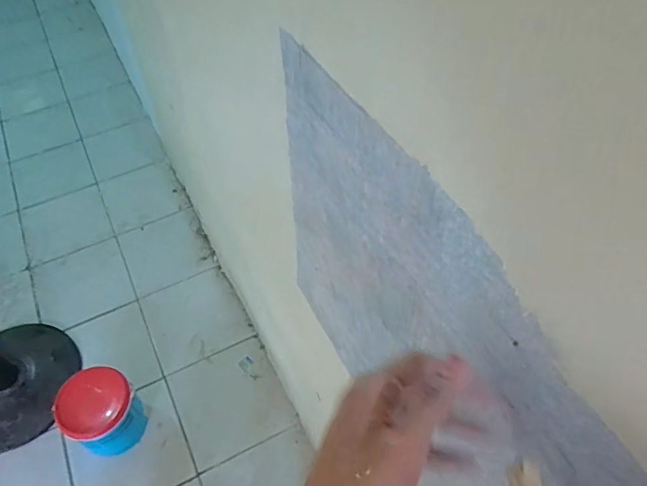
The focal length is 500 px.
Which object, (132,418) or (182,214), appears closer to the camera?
(132,418)

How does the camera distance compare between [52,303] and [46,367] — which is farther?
[52,303]

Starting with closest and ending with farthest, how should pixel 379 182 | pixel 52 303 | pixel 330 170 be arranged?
pixel 379 182, pixel 330 170, pixel 52 303

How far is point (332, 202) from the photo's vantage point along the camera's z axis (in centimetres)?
46.3

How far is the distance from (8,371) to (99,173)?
81.5 centimetres

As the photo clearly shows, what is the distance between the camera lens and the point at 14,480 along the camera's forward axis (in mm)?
1287

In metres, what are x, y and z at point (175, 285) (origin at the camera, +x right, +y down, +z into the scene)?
(-0.492, 0.139, 1.656)

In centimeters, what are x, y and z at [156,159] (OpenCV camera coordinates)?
(-66.3, -33.2, 197.1)

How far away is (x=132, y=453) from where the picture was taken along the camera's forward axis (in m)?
1.337

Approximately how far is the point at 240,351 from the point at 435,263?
4.173 feet

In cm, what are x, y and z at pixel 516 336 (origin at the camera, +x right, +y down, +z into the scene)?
(10.6, 5.2, 28.2)

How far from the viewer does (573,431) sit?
0.874ft

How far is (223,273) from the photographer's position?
1690mm

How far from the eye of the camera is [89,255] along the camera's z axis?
66.95 inches

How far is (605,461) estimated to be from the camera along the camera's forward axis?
25.1 cm

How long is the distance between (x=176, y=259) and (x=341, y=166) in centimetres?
139.4

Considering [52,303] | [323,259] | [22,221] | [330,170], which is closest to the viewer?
[330,170]

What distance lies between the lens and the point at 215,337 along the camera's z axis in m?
1.550

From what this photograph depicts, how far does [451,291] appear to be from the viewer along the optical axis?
32.9cm

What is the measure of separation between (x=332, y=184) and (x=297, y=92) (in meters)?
0.084

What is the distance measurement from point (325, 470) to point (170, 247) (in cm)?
155.3

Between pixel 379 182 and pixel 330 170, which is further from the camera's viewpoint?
pixel 330 170

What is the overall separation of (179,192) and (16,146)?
0.742 m
